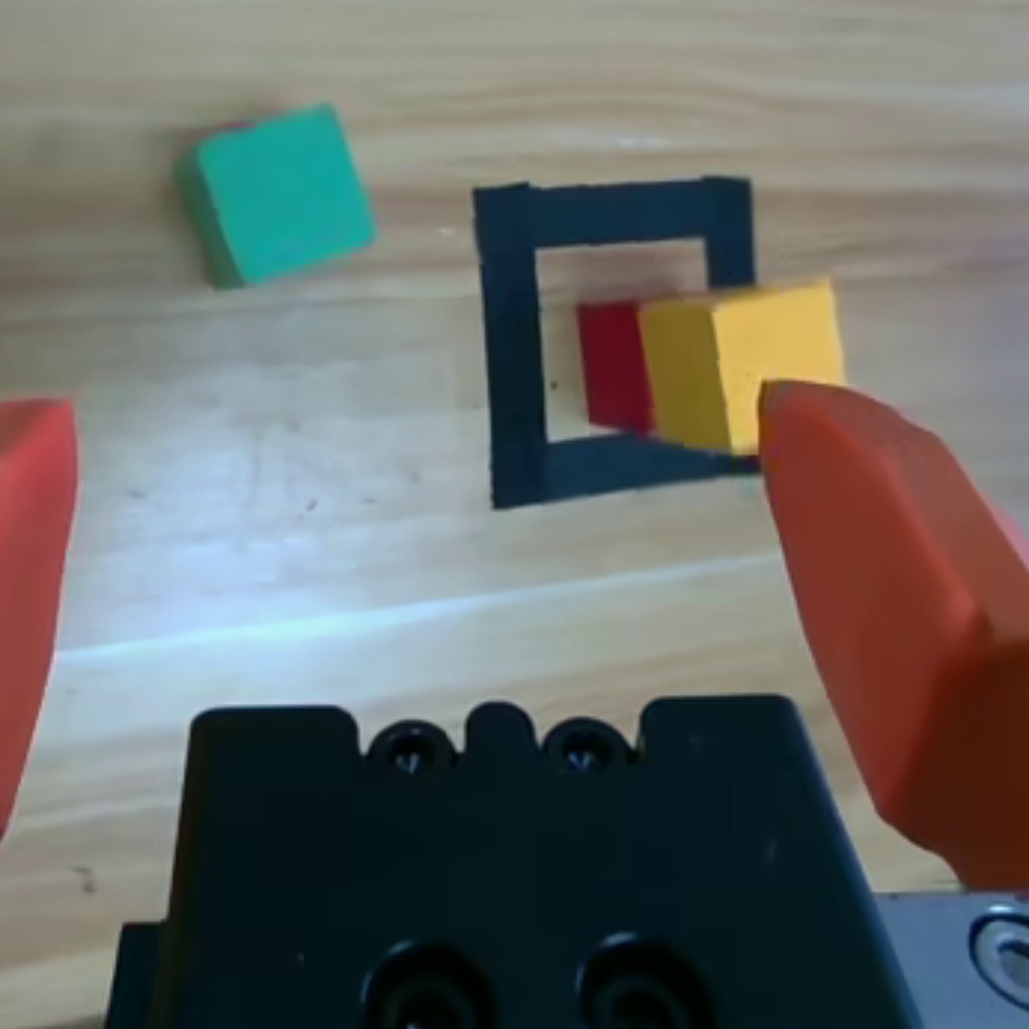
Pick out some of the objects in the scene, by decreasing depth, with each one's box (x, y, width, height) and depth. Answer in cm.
- red cube: [577, 300, 77, 137]; 36.7 cm
- green cube: [175, 104, 200, 184]; 31.5 cm
- yellow cube: [639, 280, 206, 175]; 31.4 cm

